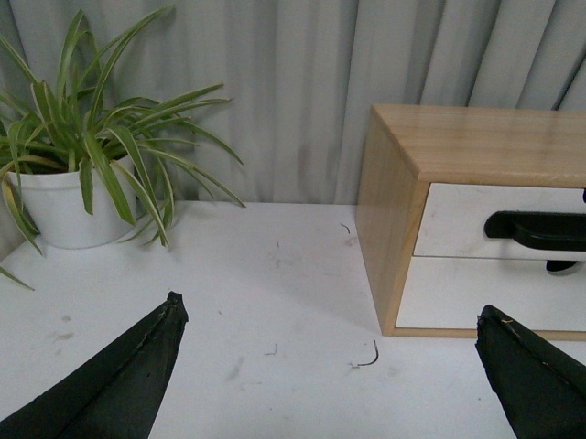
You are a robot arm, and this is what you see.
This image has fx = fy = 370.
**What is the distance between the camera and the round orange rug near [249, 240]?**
I don't see any round orange rug in this image.

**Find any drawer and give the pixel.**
[458, 214]

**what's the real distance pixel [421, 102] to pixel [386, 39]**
4.5 inches

